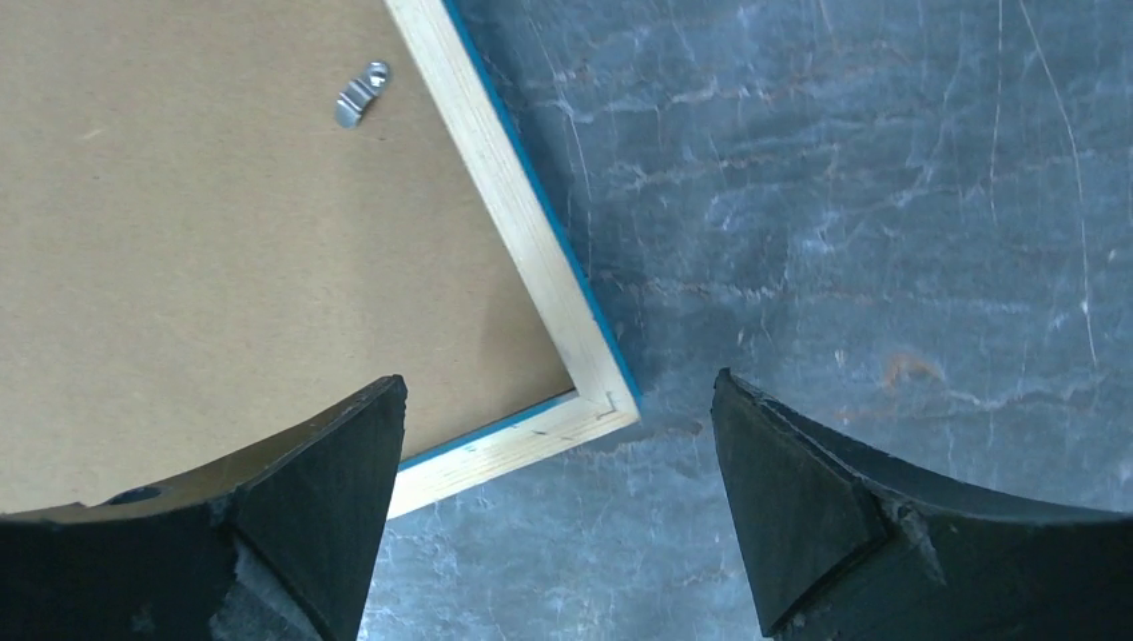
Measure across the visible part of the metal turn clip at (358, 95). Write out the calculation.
Physical size ≈ 2.3 cm
Edges: (339, 122), (383, 63)
Size in the image = √((383 − 339)² + (122 − 63)²) = 74 px
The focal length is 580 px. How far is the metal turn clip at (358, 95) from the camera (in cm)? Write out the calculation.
Distance = focal length × physical size / size in the image = 580 × 2.3 / 74 = 18.0 cm
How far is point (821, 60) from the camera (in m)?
0.167
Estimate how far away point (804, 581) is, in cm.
9.2
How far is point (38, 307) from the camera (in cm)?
21.3
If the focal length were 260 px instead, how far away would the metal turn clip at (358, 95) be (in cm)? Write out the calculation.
Distance = focal length × physical size / size in the image = 260 × 2.3 / 74 = 8.1 cm
